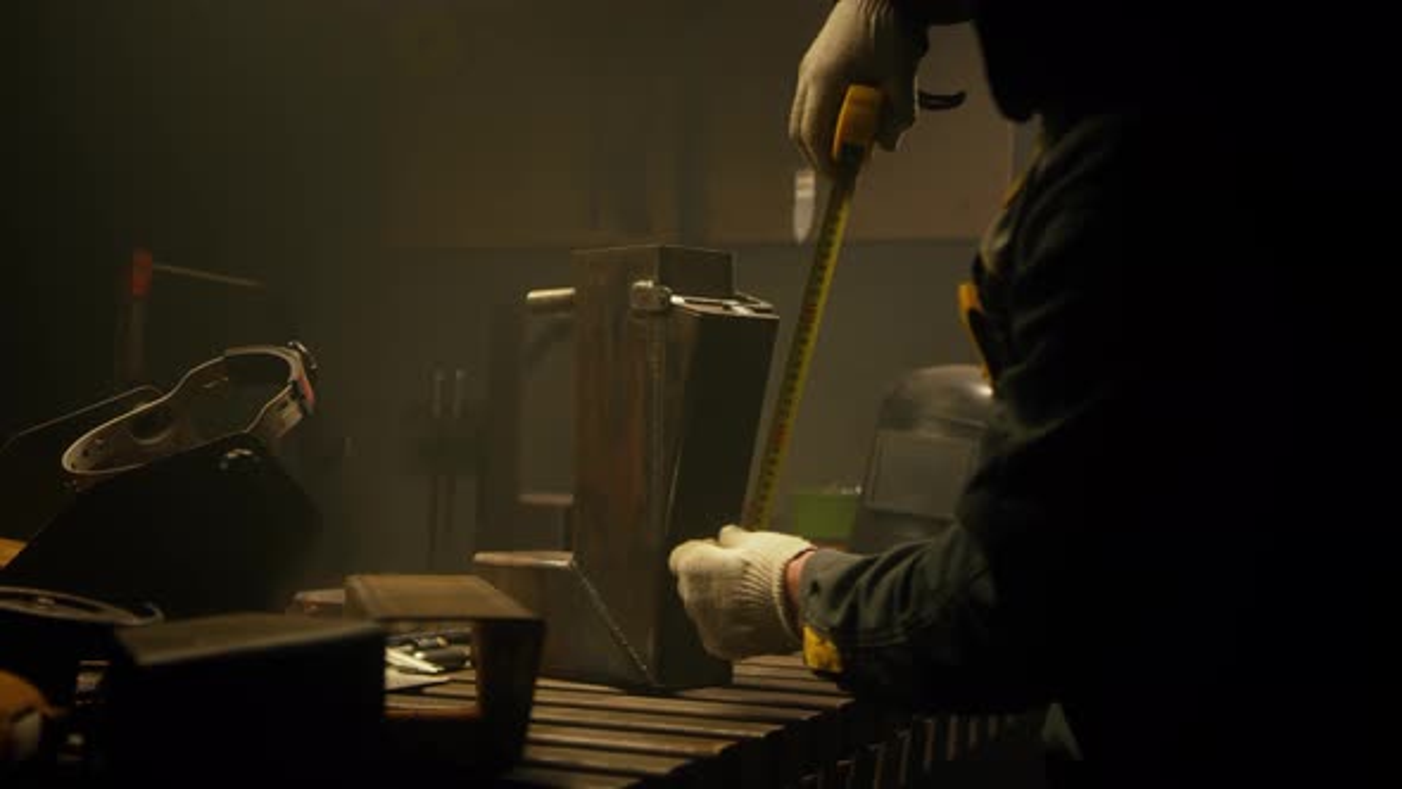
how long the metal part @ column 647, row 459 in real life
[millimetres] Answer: Around 347 mm long.
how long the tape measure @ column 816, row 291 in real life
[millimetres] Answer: Around 357 mm long.
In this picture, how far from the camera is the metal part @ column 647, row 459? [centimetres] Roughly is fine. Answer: That's 157 cm.
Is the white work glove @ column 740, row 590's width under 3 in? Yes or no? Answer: no
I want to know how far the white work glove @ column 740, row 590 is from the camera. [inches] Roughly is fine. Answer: Somewhere near 57 in.
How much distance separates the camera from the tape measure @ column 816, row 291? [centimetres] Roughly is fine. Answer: The tape measure @ column 816, row 291 sits about 157 cm away.
